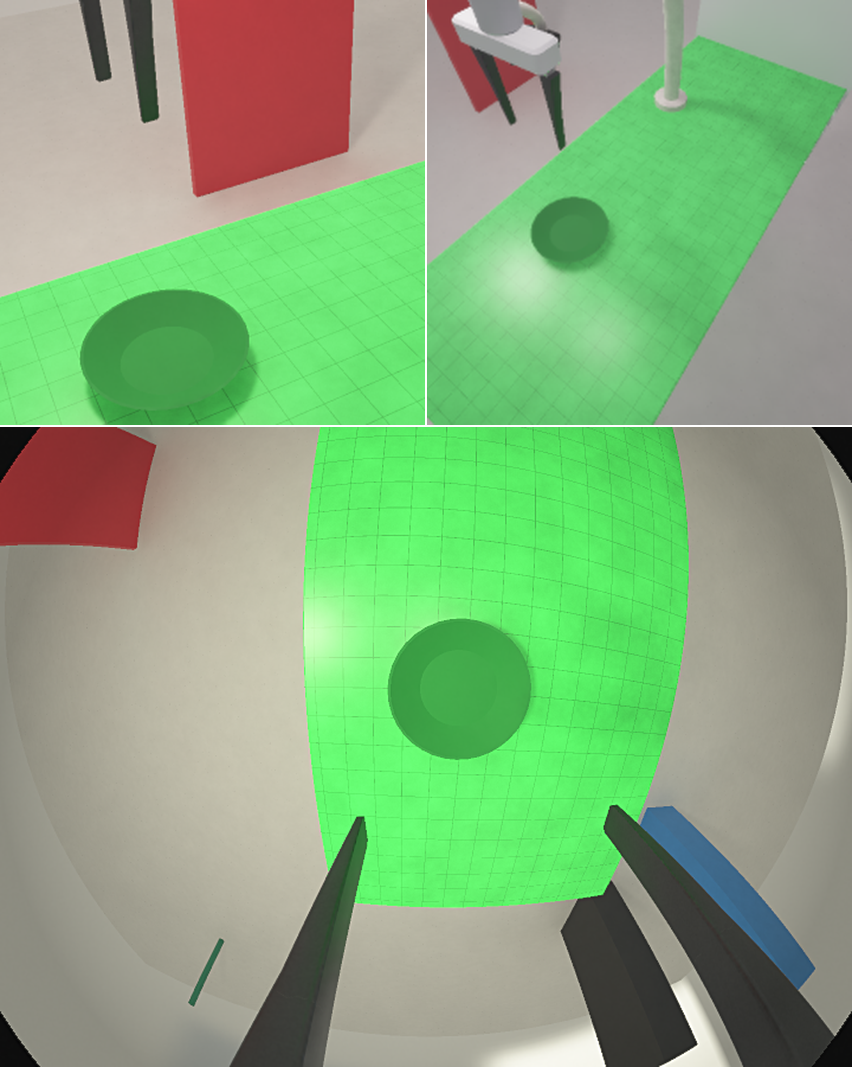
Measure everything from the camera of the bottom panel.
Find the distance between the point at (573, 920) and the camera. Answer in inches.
Approximately 67.1 inches

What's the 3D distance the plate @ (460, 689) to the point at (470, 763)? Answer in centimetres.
Approximately 9.3 centimetres

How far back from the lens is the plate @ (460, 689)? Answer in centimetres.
Approximately 34.2 centimetres

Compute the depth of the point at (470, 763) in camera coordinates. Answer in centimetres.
Approximately 38.0 centimetres

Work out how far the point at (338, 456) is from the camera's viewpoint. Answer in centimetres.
Approximately 23.7 centimetres

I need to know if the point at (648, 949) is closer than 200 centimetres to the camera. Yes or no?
Yes

